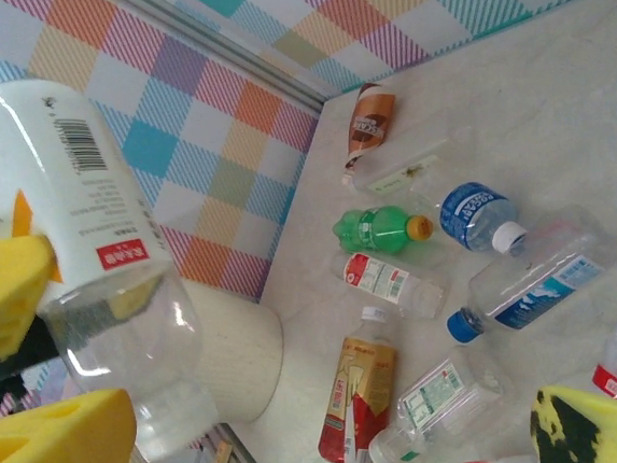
[INFO] the held bottle at (94,196) left or right of hand: Left.
[INFO] end effector to the held bottle at (94,196) axial: 11.2 centimeters.
[INFO] the held bottle at (94,196) above/below tool axis (wrist cam): 1.0 centimeters up.
